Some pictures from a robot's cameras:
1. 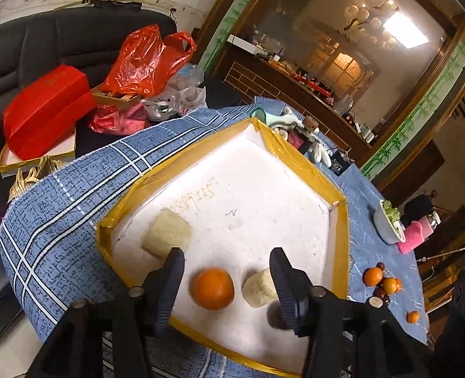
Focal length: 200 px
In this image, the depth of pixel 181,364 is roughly 9.7 centimeters.
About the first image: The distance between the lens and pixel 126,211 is 13.7 centimeters.
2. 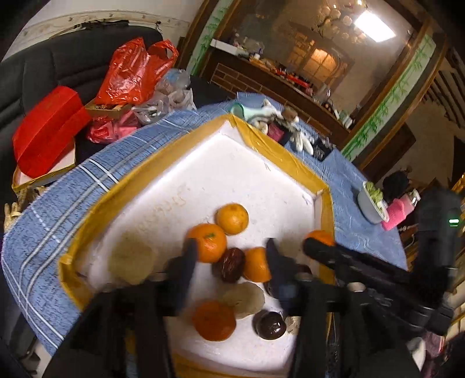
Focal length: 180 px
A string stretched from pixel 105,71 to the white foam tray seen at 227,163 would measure 98.0 centimeters.
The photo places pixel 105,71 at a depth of 60.0 centimeters.
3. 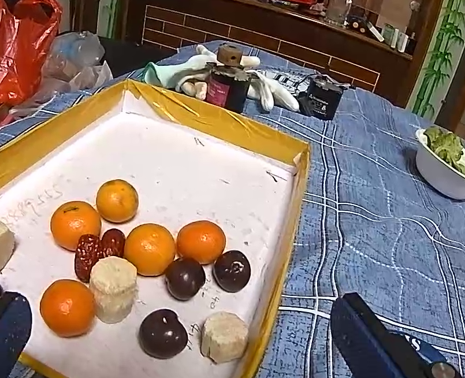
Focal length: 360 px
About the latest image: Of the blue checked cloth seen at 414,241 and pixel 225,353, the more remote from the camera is the blue checked cloth seen at 414,241.
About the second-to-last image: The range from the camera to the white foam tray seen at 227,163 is 26.5 centimeters.
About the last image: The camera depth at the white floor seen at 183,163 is 36.1 centimeters.
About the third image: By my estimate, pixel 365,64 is 122.2 centimeters from the camera.
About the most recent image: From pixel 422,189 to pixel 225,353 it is 40.9 centimeters.
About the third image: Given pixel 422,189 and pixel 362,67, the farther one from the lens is pixel 362,67.
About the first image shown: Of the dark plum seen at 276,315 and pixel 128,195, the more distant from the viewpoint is the dark plum seen at 276,315.
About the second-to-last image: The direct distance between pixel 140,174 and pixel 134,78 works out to 65.4 centimeters.
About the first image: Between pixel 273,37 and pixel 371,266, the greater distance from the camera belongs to pixel 273,37.
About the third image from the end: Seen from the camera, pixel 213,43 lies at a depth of 131.3 centimeters.
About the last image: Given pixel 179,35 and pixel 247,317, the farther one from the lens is pixel 179,35.
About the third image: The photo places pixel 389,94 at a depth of 126.1 centimeters.
